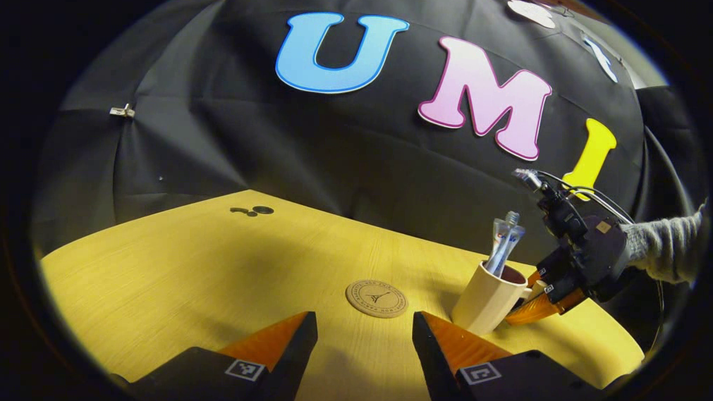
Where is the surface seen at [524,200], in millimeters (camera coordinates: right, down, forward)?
(477, -10, 517)

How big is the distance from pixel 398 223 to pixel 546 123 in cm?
55.7

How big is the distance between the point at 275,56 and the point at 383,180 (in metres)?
0.508

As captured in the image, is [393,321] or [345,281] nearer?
[393,321]

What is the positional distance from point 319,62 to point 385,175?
15.15 inches

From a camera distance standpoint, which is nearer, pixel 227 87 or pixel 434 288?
pixel 434 288

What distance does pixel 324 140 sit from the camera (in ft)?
1.856

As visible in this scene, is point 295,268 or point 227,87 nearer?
point 295,268

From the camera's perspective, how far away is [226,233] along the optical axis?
0.373 meters

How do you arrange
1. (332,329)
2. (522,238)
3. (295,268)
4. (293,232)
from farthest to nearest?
(522,238), (293,232), (295,268), (332,329)

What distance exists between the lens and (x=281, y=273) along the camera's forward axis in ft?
0.995

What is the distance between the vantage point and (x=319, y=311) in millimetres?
242

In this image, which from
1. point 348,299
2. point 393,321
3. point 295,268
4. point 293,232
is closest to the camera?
point 393,321

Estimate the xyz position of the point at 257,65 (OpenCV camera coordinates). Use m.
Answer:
(-0.287, -0.444, 0.492)

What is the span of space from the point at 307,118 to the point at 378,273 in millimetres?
454

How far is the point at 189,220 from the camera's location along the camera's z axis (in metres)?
0.365

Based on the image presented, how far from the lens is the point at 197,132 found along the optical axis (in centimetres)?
55.3

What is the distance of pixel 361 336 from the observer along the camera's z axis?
0.699 ft

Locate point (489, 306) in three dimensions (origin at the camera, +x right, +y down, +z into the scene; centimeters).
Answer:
(17.8, 15.9, 23.4)

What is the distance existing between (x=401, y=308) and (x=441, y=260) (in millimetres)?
258

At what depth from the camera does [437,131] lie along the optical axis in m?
0.503

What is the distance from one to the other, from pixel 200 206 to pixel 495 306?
622mm

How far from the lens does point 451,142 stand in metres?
0.505
